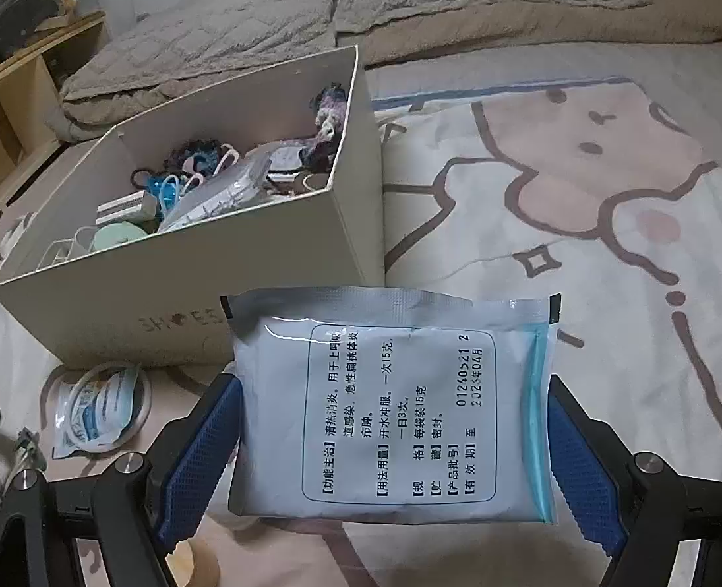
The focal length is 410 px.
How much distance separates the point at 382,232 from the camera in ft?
1.015

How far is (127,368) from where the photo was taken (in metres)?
0.272

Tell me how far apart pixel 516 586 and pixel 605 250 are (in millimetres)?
217

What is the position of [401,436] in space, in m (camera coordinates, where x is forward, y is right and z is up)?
(0.093, 0.009, -0.034)

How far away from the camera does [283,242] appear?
0.615ft

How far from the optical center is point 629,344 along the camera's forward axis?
0.195 m

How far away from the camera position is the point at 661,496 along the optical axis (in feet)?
0.174

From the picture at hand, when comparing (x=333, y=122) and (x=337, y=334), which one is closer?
(x=337, y=334)

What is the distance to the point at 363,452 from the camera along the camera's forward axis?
3.64 inches

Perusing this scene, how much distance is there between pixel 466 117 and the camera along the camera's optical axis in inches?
15.11

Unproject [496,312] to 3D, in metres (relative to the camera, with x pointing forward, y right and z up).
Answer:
(0.107, 0.037, -0.006)

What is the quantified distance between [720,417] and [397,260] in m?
0.239

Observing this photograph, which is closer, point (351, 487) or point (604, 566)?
point (351, 487)

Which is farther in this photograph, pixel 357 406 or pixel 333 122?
pixel 333 122

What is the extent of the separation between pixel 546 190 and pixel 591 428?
270 millimetres

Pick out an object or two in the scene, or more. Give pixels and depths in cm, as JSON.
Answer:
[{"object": "flat medicine pouch", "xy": [393, 403], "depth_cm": 9.6}]

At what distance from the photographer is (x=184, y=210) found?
21.6cm

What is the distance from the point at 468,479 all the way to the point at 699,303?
0.708ft
